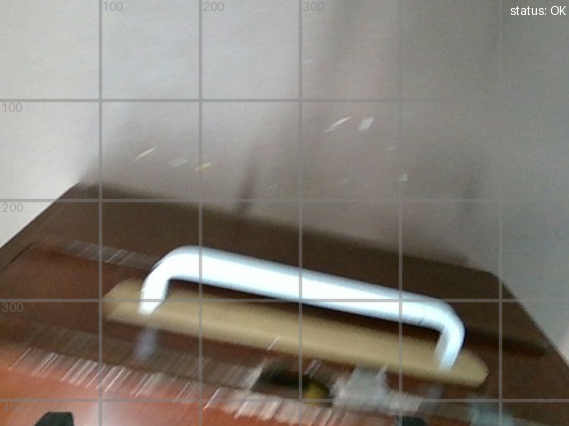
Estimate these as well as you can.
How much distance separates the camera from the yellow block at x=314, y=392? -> It's roughly 24.4 cm from the lens.
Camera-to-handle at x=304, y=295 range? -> Approximately 27.0 cm.
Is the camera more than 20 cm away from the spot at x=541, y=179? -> Yes.
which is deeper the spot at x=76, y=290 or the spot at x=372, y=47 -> That's the spot at x=372, y=47.
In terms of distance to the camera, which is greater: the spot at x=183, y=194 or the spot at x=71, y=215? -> It would be the spot at x=183, y=194.
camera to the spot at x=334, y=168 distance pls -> About 41.4 cm.
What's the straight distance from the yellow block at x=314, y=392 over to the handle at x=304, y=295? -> About 4.8 cm apart.
